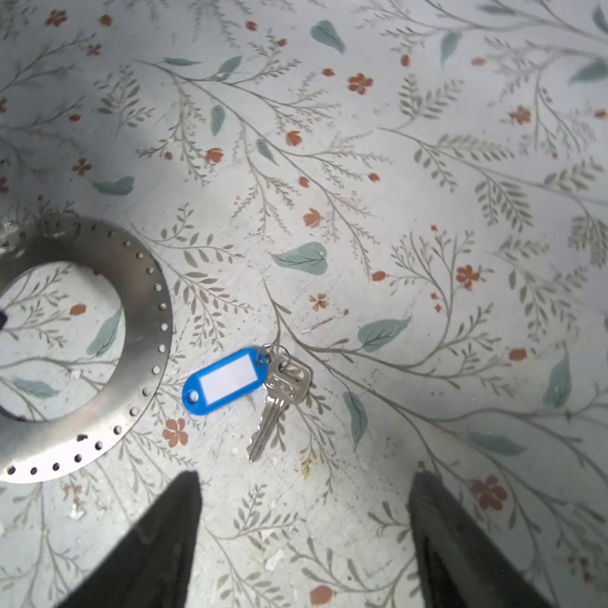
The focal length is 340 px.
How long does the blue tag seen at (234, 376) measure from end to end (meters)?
0.050 m
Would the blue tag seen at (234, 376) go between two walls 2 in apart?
yes
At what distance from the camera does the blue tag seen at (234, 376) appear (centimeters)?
18.4 cm
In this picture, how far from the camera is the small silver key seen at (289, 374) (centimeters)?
18.7 cm
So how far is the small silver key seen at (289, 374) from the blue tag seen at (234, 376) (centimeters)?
2.9 cm
